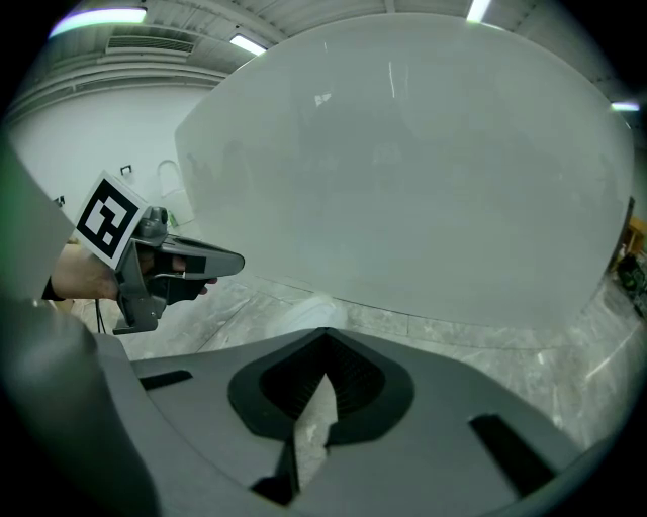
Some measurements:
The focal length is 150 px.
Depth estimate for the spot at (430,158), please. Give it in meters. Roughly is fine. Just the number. 0.17
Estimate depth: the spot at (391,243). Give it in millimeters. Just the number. 256
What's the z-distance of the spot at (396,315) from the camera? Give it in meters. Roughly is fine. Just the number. 0.32
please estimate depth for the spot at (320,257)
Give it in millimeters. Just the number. 337
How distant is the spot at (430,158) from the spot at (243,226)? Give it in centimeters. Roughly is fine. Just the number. 44
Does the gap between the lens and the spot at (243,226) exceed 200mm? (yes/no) Yes.
